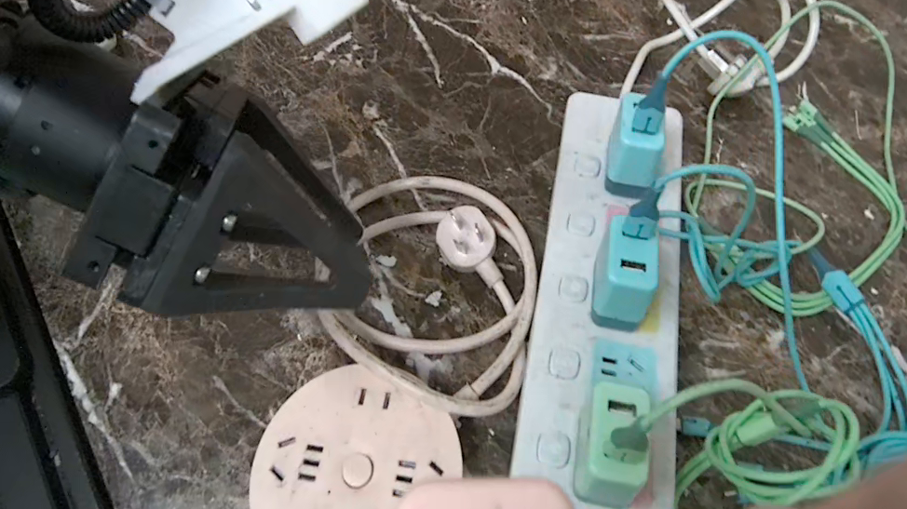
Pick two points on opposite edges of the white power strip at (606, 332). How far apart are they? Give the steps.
Actual size ≈ 7.9 cm
Opposite edges: (530, 331), (677, 333)
Apparent size = √((677 − 530)² + (333 − 331)²) = 147 px
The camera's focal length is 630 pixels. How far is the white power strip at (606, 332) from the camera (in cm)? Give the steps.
Depth = focal length × actual size ÷ apparent size = 630 × 7.9 ÷ 147 = 33.9 cm
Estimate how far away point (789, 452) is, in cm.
33.6
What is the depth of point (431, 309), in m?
0.373
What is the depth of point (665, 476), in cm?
30.0
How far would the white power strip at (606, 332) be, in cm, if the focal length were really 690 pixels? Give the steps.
Depth = focal length × actual size ÷ apparent size = 690 × 7.9 ÷ 147 = 37.1 cm
